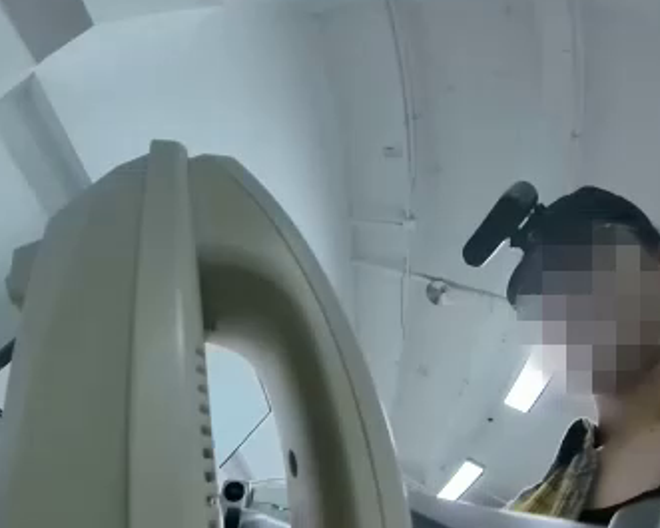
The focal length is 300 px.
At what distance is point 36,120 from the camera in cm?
67.7

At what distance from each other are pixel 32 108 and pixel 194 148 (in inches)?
23.58

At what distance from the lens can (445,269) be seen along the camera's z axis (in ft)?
7.128

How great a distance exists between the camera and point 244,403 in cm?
133.2

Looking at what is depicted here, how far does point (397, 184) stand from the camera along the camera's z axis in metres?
2.055

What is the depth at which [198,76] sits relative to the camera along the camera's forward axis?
1.091m

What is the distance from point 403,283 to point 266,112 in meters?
1.488

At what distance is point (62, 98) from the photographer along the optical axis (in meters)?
0.648

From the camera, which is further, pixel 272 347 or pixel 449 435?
pixel 449 435

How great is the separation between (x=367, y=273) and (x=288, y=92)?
1405mm

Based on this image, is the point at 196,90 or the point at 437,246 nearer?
the point at 196,90

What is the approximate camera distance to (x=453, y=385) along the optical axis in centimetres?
266.5

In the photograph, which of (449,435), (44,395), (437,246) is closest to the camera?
(44,395)

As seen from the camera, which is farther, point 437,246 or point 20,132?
point 437,246

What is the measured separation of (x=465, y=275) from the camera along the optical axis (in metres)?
2.112

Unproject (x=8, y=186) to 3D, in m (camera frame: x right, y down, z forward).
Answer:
(-0.937, -0.332, 0.615)

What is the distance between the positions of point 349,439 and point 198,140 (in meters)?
1.286

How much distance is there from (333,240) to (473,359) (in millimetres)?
1465

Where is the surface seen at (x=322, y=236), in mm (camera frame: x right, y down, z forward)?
(-48, -179, 2044)

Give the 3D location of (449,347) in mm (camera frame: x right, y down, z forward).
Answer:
(986, 623, 2484)

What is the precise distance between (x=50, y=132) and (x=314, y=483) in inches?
46.86

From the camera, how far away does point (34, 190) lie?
2.264 feet

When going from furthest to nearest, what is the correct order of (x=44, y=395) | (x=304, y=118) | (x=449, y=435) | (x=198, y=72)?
(x=449, y=435) → (x=304, y=118) → (x=198, y=72) → (x=44, y=395)
